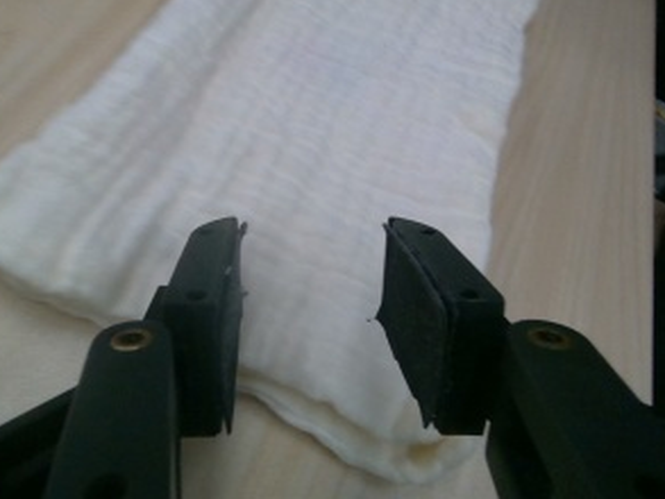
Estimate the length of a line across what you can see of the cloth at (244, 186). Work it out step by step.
Real span ≈ 15.5 cm
Edge pixels: (12, 153), (488, 222)
Apparent span = √((488 − 12)² + (222 − 153)²) = 481 px
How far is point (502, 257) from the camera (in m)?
0.17
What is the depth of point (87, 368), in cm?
6.2
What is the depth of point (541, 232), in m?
0.18
